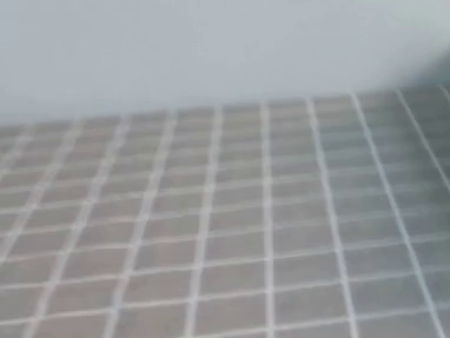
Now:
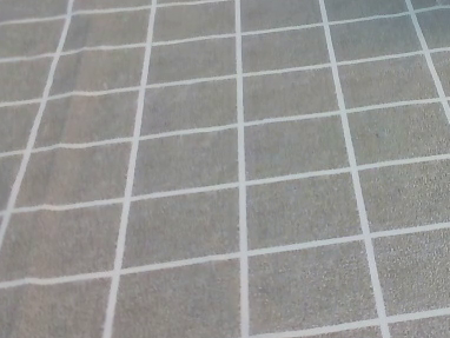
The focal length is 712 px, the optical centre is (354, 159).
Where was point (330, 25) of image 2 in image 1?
[356, 319]
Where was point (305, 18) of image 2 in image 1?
[333, 310]
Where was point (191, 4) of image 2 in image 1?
[228, 296]
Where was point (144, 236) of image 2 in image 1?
out of view
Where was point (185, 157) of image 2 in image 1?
out of view
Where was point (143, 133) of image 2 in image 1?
out of view
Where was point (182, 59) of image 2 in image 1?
out of view
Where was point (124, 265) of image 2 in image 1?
out of view
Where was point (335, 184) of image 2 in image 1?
out of view
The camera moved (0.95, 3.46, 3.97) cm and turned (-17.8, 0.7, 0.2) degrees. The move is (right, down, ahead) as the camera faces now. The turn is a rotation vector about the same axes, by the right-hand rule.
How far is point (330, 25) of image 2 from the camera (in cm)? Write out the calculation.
Match in image 1: (356, 319)
Lens distortion: small
Without the rotation = (356, 319) rotated by (17.8, -0.7, -0.2) degrees = (347, 95)
Parallax in y = 95 - 25 = 70 px
Pixels from centre = 95 - 159 = -64 px
Depth = (focal length × move down - pixels from centre × move ahead) / parallax = (712 × 3.46 - (-64) × 3.97) / 70 = (2463.52 - (-254.08)) / 70 = 2717.6 / 70 = 38.8 cm
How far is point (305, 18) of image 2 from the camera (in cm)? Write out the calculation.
Match in image 1: (333, 310)
Lens distortion: small
Without the rotation = (333, 310) rotated by (17.8, -0.7, -0.2) degrees = (325, 86)
Parallax in y = 86 - 18 = 68 px
Pixels from centre = 86 - 159 = -73 px
Depth = (focal length × move down - pixels from centre × move ahead) / parallax = (712 × 3.46 - (-73) × 3.97) / 68 = (2463.52 - (-289.81)) / 68 = 2753.33 / 68 = 40.5 cm
